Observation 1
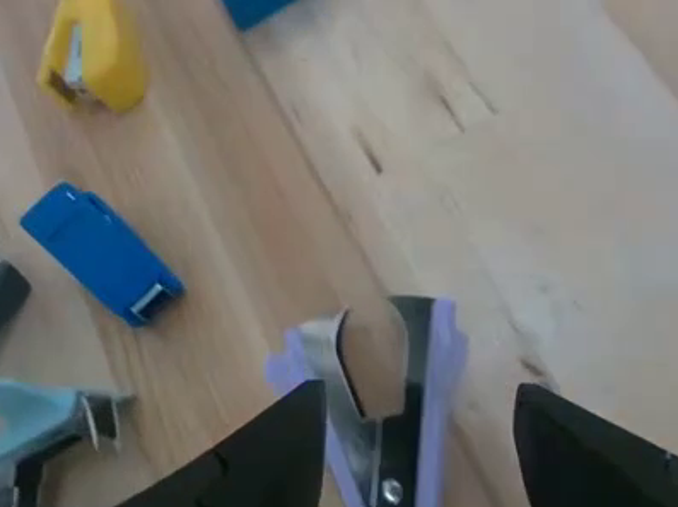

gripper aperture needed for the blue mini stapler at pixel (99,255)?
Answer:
19 mm
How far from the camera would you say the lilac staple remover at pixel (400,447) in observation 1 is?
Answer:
125 mm
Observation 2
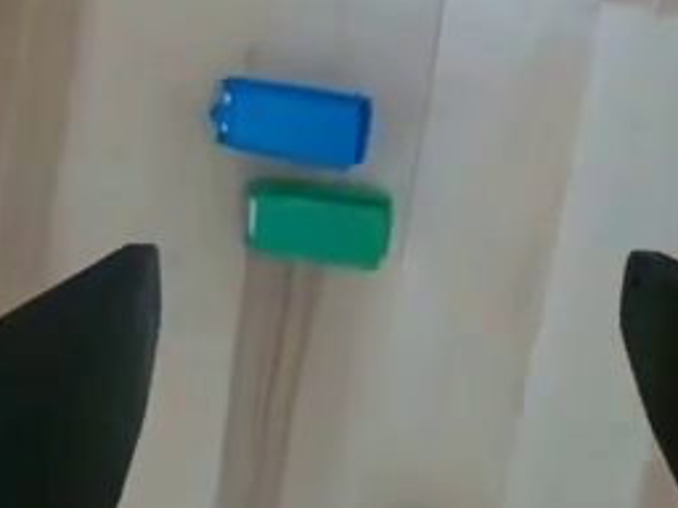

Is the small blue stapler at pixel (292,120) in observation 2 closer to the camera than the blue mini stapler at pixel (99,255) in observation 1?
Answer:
nope
